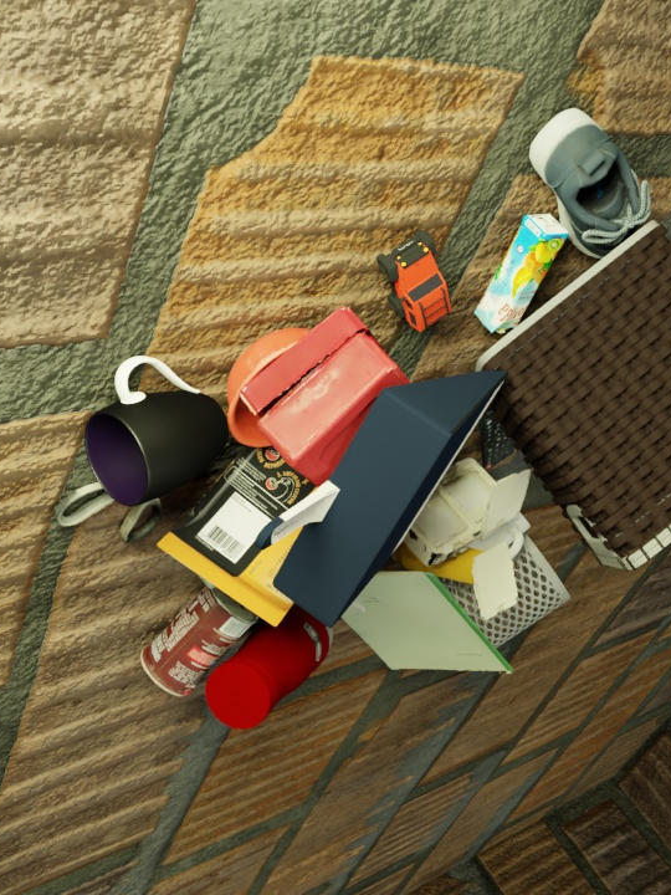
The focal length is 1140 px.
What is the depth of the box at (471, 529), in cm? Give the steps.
Edges: (527, 469), (452, 580)
Actual size ≈ 15.5 cm
Size in pixels = √((527 − 452)² + (580 − 469)²) = 134 px
Depth = focal length × actual size ÷ size in pixels = 1140 × 15.5 ÷ 134 = 131.9 cm
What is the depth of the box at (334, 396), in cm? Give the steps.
Edges: (270, 444), (379, 344)
Actual size ≈ 13.0 cm
Size in pixels = √((379 − 270)² + (444 − 344)²) = 148 px
Depth = focal length × actual size ÷ size in pixels = 1140 × 13.0 ÷ 148 = 100.1 cm
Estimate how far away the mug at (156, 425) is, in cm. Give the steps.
Edges: (196, 389), (116, 501)
Actual size ≈ 11.5 cm
Size in pixels = √((196 − 116)² + (501 − 389)²) = 138 px
Depth = focal length × actual size ÷ size in pixels = 1140 × 11.5 ÷ 138 = 95.0 cm
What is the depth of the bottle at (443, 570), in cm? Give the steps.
Edges: (392, 555), (473, 567)
Actual size ≈ 10.0 cm
Size in pixels = √((473 − 392)² + (567 − 555)²) = 82 px
Depth = focal length × actual size ÷ size in pixels = 1140 × 10.0 ÷ 82 = 139.0 cm
